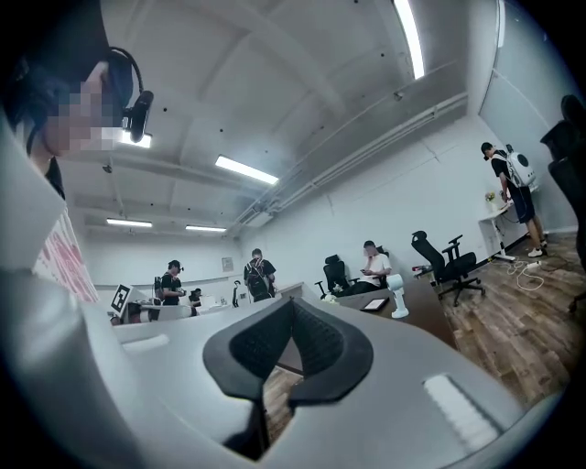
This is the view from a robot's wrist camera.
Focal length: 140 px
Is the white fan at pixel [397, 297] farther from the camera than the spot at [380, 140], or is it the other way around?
The spot at [380, 140]
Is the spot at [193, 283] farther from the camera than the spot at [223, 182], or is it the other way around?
The spot at [193, 283]
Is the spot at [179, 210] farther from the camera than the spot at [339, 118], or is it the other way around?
The spot at [179, 210]
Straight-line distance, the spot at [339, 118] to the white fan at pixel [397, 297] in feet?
About 11.4 feet
